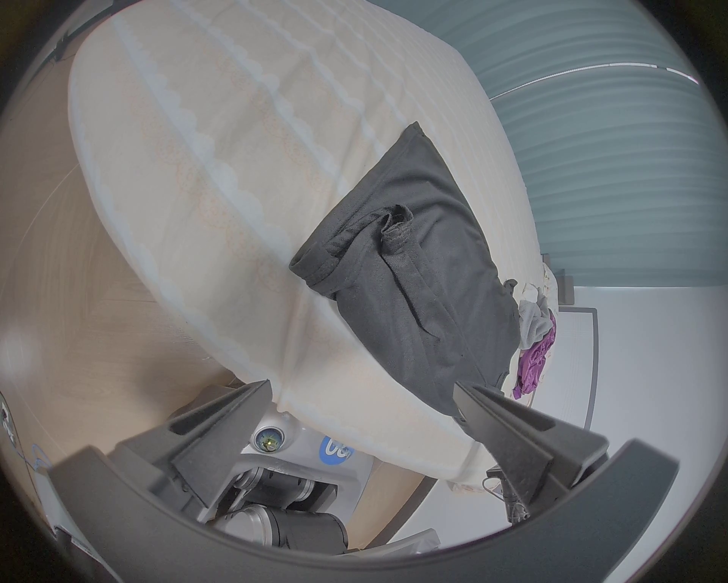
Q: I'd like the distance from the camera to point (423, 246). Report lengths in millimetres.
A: 211 mm
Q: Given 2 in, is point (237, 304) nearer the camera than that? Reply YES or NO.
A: NO
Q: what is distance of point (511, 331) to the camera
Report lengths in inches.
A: 16.6 in
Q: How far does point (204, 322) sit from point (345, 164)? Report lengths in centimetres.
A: 16.5 cm
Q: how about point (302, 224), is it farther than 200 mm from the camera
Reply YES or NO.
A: NO
